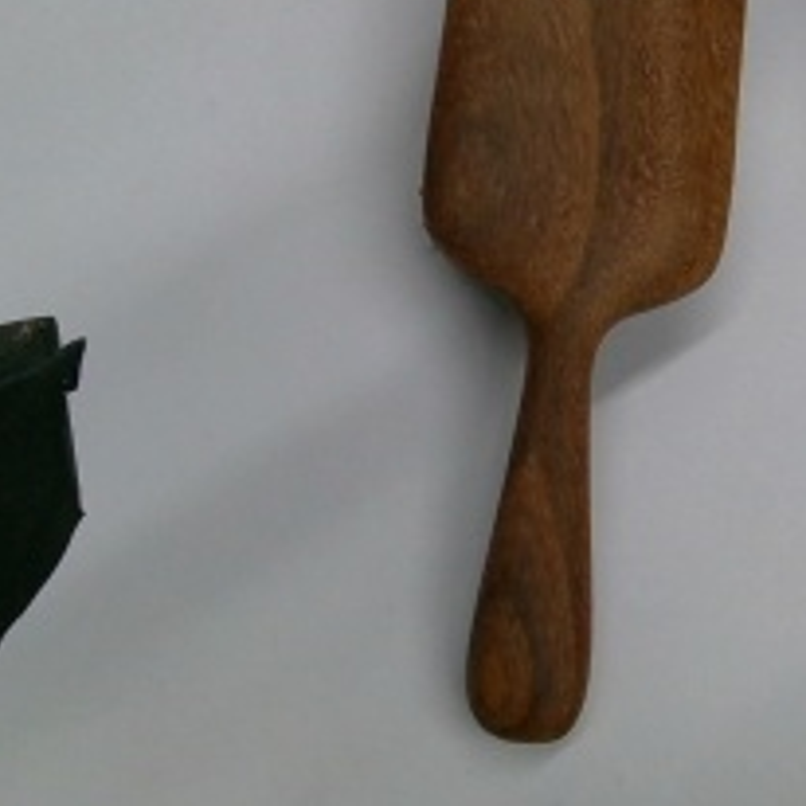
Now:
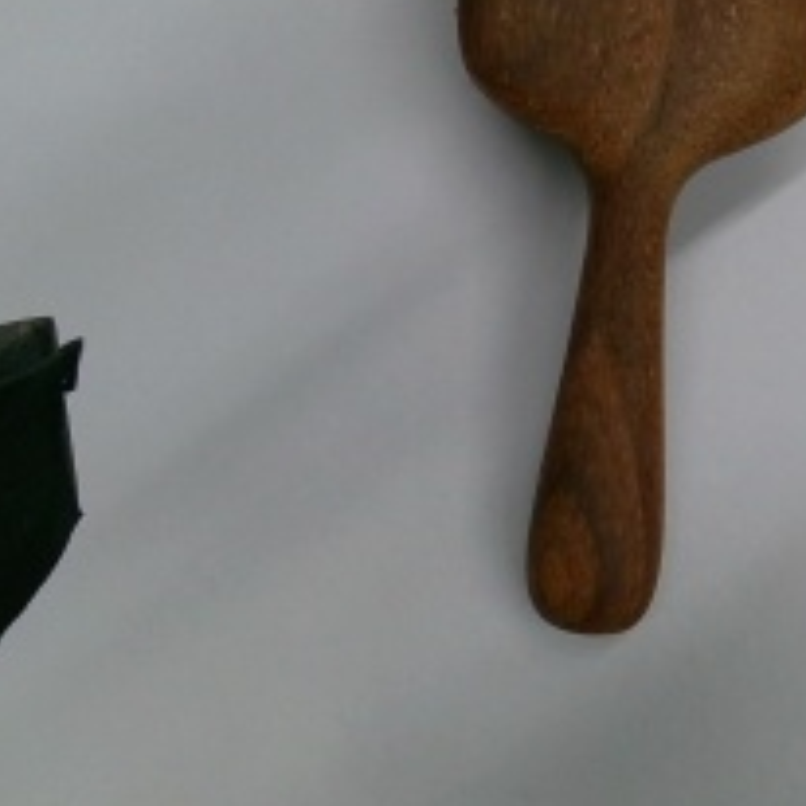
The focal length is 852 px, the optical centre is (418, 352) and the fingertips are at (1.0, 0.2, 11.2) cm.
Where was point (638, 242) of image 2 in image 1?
[567, 378]
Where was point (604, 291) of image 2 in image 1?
[538, 419]
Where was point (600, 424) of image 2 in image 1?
[535, 534]
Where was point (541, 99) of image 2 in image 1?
[489, 257]
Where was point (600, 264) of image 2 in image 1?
[536, 396]
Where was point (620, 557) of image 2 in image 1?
[553, 661]
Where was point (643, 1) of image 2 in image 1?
[571, 187]
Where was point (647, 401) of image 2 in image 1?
[577, 517]
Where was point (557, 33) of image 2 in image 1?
[503, 207]
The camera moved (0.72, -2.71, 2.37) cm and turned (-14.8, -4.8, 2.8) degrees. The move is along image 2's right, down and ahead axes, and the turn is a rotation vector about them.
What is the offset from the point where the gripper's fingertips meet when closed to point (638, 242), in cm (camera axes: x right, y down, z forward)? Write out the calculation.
Match in image 1: (567, 378)
Lens distortion: small
Without the rotation = (567, 378) rotated by (14.8, 4.8, -2.8) degrees = (643, 143)
Parallax in y = 143 - 242 = -99 px
Pixels from centre = 143 - 352 = -209 px
Depth = (focal length × move down - pixels from centre × move ahead) / parallax = (852 × (-2.71) - (-209) × 2.37) / (-99) = (-2308.92 - (-495.33)) / (-99) = -1813.59 / (-99) = 18.3 cm
Right of the camera = (x - centre x) × depth / focal length = (638 - 418) × 18.3 / 852 = 4.7 cm
Down from the camera = (y - centre y) × depth / focal length = (242 - 352) × 18.3 / 852 = -2.4 cm
Offset = (right, down, depth) - fingertips = (4.7, -2.4, 18.3) - (1.0, 0.2, 11.2) = (3.7, -2.6, 7.1) cm
Would closing now pinch that exact spot? no
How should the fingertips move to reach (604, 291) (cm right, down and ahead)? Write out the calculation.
Match in image 1: (538, 419)
Lens distortion: small
Without the rotation = (538, 419) rotated by (14.8, 4.8, -2.8) degrees = (612, 188)
Parallax in y = 188 - 291 = -103 px
Pixels from centre = 188 - 352 = -164 px
Depth = (focal length × move down - pixels from centre × move ahead) / parallax = (852 × (-2.71) - (-164) × 2.37) / (-103) = (-2308.92 - (-388.68)) / (-103) = -1920.24 / (-103) = 18.6 cm
Right of the camera = (x - centre x) × depth / focal length = (604 - 418) × 18.6 / 852 = 4.1 cm
Down from the camera = (y - centre y) × depth / focal length = (291 - 352) × 18.6 / 852 = -1.3 cm
Offset = (right, down, depth) - fingertips = (4.1, -1.3, 18.6) - (1.0, 0.2, 11.2) = (3.1, -1.5, 7.4) cm
Would closing now pinch that exact spot? no
